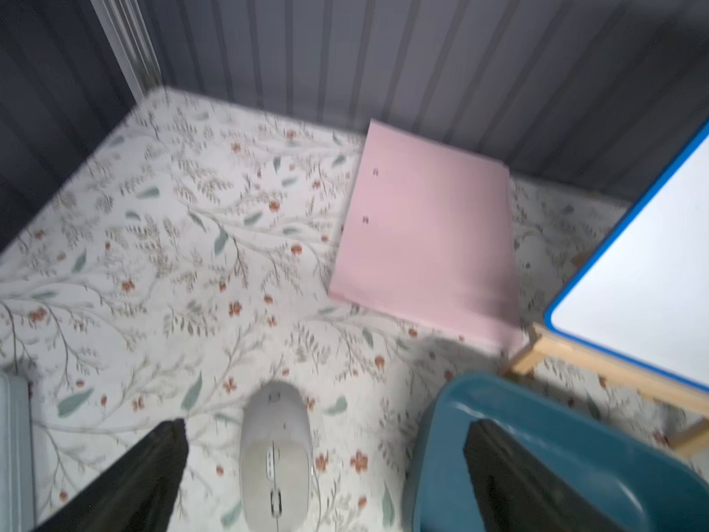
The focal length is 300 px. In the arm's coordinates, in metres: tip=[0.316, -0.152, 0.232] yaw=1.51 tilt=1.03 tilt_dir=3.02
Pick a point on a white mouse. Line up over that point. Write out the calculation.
White mouse: at (276, 449)
Going straight down, the gripper lands at: (300, 453)
Gap right in the image: about -0.020 m
Gap up in the image: about 0.003 m
Image right, in the arm's axes = (cos(yaw), sin(yaw)) = (cos(1.51), sin(1.51)) = (0.061, 0.998)
Image up, in the arm's axes = (-sin(yaw), cos(yaw)) = (-0.998, 0.061)
Move = gap right * image right + gap up * image up = -0.020 * (0.061, 0.998) + 0.003 * (-0.998, 0.061) = (-0.004, -0.020) m
New position = tip + move = (0.316, -0.152) + (-0.004, -0.020) = (0.312, -0.172) m
Distance to move = sqrt((-0.004)^2 + (-0.020)^2) = 0.02040 m
Lined up before moving (within 0.02 m)? 0.02040 >= 0.02, so no
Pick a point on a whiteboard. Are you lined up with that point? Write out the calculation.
Whiteboard: at (654, 302)
Going straight down, the gripper lands at: (300, 453)
Gap right in the image: about 0.278 m
Gap up in the image: about 0.096 m
Image right, in the arm's axes = (cos(yaw), sin(yaw)) = (cos(1.51), sin(1.51)) = (0.061, 0.998)
Image up, in the arm's axes = (-sin(yaw), cos(yaw)) = (-0.998, 0.061)
Move = gap right * image right + gap up * image up = 0.278 * (0.061, 0.998) + 0.096 * (-0.998, 0.061) = (-0.079, 0.283) m
New position = tip + move = (0.316, -0.152) + (-0.079, 0.283) = (0.237, 0.131) m
Distance to move = sqrt((-0.079)^2 + 0.283^2) = 0.294 m
Lined up (within 0.02 m)? 0.294 >= 0.02, so no
